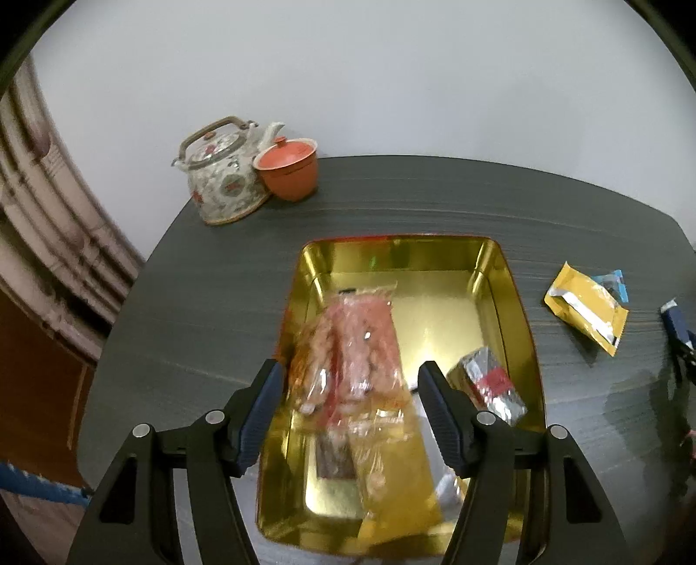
What is the depth value of the silver-and-red foil pack? (in millimetres) A rough figure will do. Leave out the unit. It may not be in the frame, in which case answer "unknown". -> 152
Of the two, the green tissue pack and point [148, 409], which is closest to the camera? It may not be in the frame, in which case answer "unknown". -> unknown
Say whether point [342, 84] sits closer to the lens than point [348, 514] does. Write 1 for yes and 0 for no. -> 0
